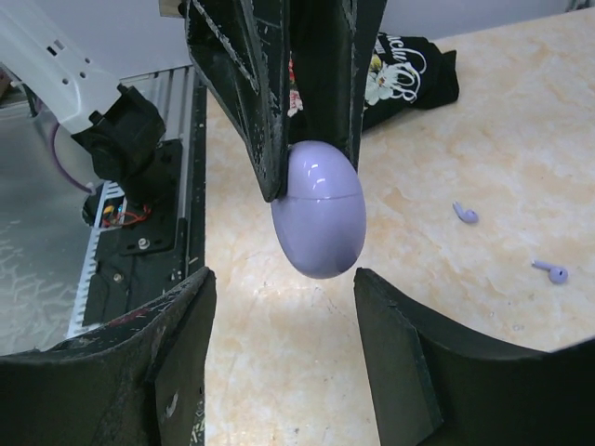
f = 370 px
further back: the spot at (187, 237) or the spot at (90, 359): spot at (187, 237)
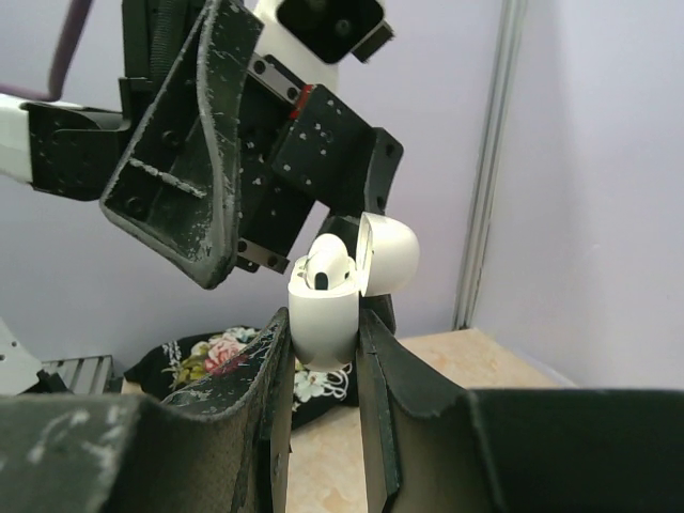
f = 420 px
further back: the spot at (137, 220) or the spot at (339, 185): spot at (339, 185)
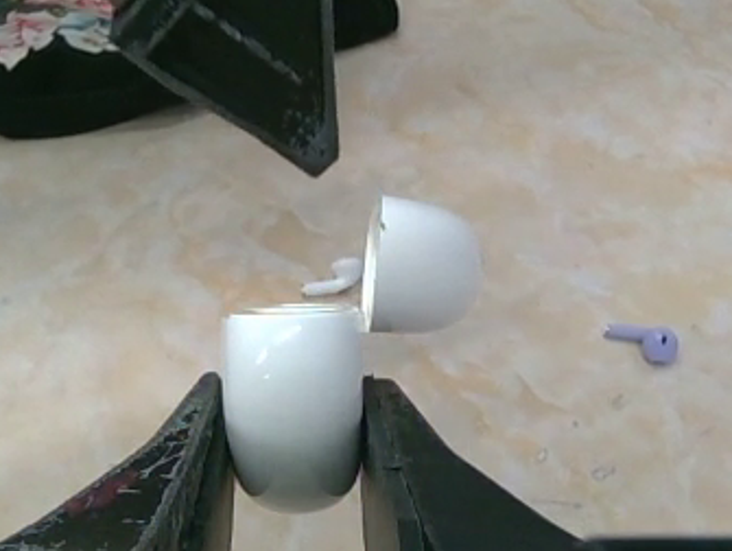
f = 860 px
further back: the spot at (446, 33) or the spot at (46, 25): spot at (446, 33)
